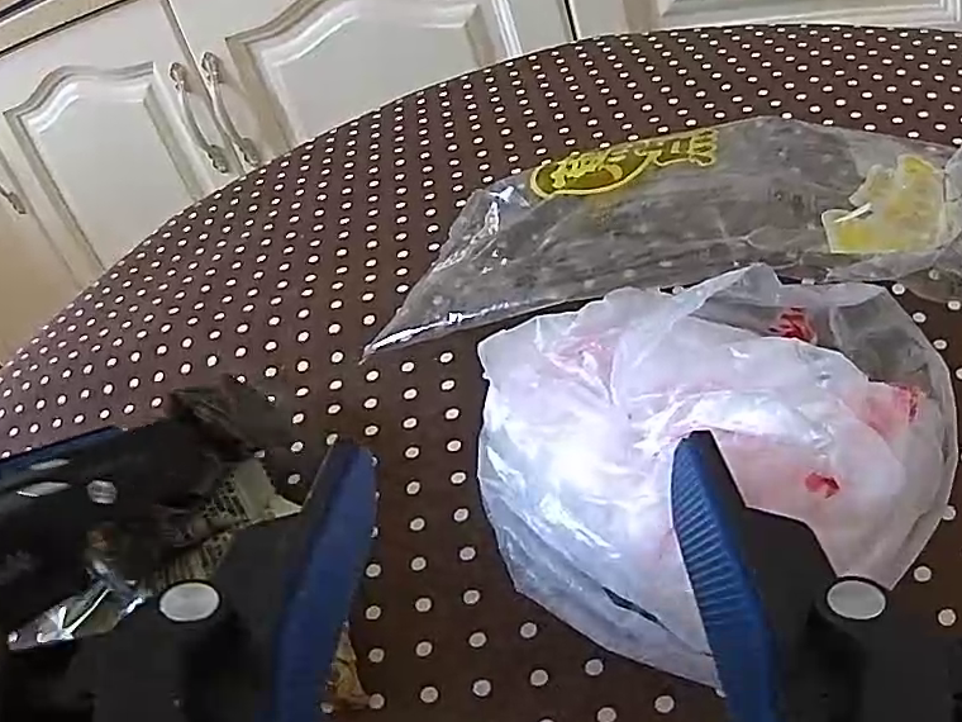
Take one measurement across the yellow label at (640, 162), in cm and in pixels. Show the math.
Real size ≈ 5.6 cm
Edge pixels: (531, 187), (717, 145)
Apparent size = √((717 - 531)² + (187 - 145)²) = 191 px
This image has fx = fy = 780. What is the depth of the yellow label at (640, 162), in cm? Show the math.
Distance from the camera = focal length · real size / apparent size = 780 · 5.6 / 191 = 22.9 cm
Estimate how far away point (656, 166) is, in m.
0.217
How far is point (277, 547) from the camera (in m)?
0.086
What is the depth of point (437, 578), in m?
0.168
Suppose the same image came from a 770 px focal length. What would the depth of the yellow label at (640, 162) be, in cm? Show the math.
Distance from the camera = focal length · real size / apparent size = 770 · 5.6 / 191 = 22.6 cm
